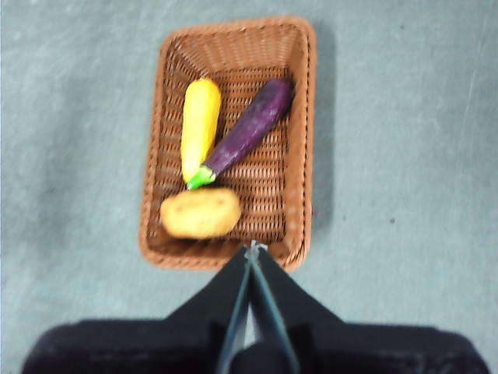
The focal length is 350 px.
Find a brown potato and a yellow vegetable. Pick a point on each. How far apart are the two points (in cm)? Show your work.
Brown potato: at (203, 213), depth ≈ 38.1 cm
Yellow vegetable: at (203, 95), depth ≈ 42.7 cm
Gap across the image ≈ 14.1 cm
Depth gap = 42.7 - 38.1 = 4.6 cm
Total distance = sqrt(gap across the image^2 + depth gap^2) = sqrt(14.1^2 + 4.6^2) = 14.8 cm
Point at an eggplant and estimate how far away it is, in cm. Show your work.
Location: (270, 103)
Edge pixels: (208, 183), (288, 81)
Span in the image = sqrt((288 - 208)^2 + (183 - 81)^2) = 130 px
Physical span ≈ 15.4 cm
Distance from the camera = focal length * physical span / span in the image = 350 * 15.4 / 130 = 41.5 cm
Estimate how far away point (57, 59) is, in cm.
56.1
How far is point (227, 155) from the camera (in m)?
0.41
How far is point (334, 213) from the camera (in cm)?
42.4
